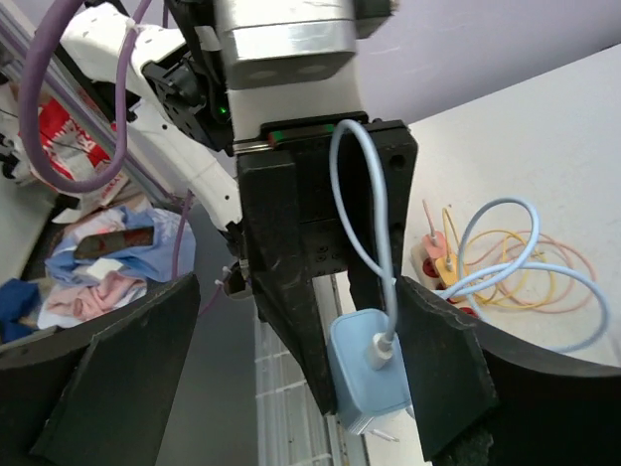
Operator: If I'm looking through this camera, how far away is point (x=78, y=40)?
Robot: In camera coordinates, point (x=78, y=40) has a depth of 0.367 meters.
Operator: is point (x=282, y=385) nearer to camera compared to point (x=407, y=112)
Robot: Yes.
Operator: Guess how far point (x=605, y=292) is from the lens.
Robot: The distance from the camera to point (x=605, y=292) is 0.459 meters.
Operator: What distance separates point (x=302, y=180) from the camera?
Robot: The estimated depth of point (x=302, y=180) from the camera is 0.178 meters.
